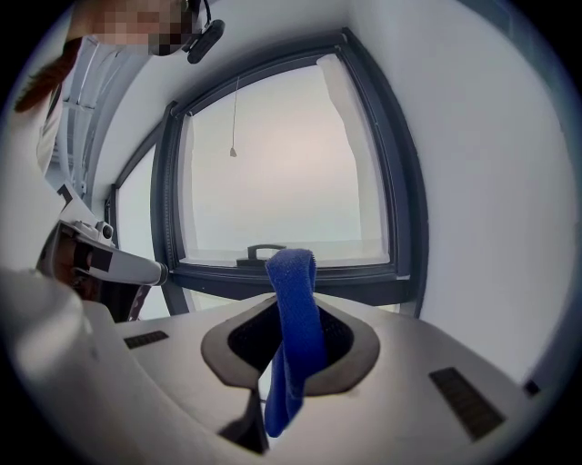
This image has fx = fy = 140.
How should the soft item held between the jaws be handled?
Grip it firmly and avoid snagging it

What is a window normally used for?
Letting in light and air

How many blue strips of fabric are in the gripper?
There is one blue strip of fabric in the gripper.

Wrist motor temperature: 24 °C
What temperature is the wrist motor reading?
24 °C

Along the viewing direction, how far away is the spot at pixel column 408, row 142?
21.2 centimeters

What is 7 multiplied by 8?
7 multiplied by 8 is 56.

